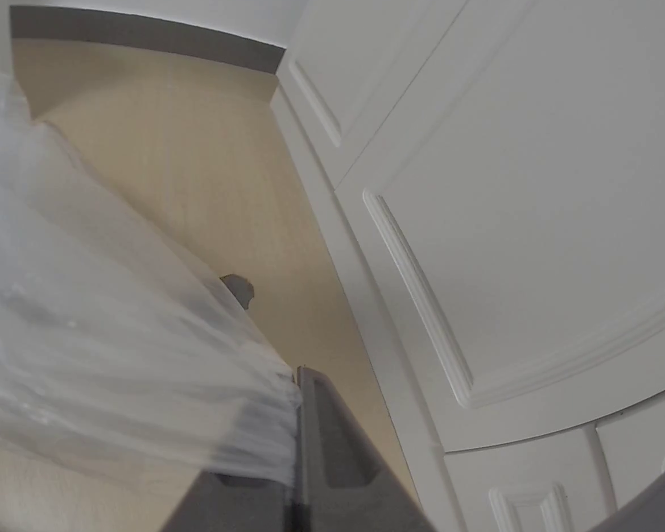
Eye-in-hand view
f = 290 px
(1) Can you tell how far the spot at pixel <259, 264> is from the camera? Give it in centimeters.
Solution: Looks like 42.6 cm.
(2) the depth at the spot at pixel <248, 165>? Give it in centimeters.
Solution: Close to 52.3 cm.
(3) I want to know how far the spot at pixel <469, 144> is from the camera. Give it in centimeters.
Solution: Depth: 27.7 cm.
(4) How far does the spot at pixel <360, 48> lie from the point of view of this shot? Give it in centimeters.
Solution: It's about 38.0 cm away.
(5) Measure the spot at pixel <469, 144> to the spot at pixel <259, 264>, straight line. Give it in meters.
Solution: Roughly 0.316 m in a straight line.
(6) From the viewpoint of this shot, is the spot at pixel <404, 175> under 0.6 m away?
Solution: yes
